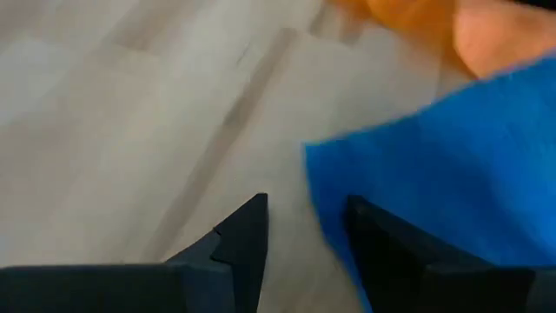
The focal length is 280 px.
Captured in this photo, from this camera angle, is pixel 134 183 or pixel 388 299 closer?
pixel 388 299

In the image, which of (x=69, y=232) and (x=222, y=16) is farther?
(x=222, y=16)

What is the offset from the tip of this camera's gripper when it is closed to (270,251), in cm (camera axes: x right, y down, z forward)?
(-1.5, 1.6, -0.4)

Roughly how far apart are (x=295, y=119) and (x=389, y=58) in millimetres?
63

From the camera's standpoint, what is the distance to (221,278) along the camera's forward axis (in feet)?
0.169

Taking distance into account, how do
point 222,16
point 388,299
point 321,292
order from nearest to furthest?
1. point 388,299
2. point 321,292
3. point 222,16

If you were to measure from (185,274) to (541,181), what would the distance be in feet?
0.462

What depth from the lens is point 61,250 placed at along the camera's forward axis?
10.6 cm

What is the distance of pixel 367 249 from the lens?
85 mm

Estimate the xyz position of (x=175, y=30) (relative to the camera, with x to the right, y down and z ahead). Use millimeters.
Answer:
(-62, -73, 160)

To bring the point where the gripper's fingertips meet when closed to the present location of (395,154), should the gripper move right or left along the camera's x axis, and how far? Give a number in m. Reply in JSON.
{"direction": "right", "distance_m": 0.038}

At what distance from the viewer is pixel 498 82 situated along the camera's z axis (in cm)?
13.7

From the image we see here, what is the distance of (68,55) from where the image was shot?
15.3 cm

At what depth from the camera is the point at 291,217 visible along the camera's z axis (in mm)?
110

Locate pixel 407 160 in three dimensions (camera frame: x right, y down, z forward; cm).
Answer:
(5.3, 0.1, 12.0)

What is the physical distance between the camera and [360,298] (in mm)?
97

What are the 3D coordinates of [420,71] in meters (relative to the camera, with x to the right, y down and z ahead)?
(0.070, -0.044, 0.144)

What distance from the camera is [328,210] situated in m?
0.112

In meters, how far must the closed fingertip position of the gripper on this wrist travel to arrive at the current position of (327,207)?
0.008

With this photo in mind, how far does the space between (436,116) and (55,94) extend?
0.187m

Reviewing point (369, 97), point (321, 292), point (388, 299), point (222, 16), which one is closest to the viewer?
point (388, 299)

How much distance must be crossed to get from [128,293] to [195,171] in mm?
87

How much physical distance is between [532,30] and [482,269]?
17.3 centimetres

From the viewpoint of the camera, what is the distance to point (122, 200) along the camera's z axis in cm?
11.5

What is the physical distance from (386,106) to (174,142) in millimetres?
100

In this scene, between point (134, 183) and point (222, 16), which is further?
point (222, 16)

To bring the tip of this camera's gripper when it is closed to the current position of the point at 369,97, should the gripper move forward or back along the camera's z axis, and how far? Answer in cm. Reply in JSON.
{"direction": "forward", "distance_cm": 2.8}
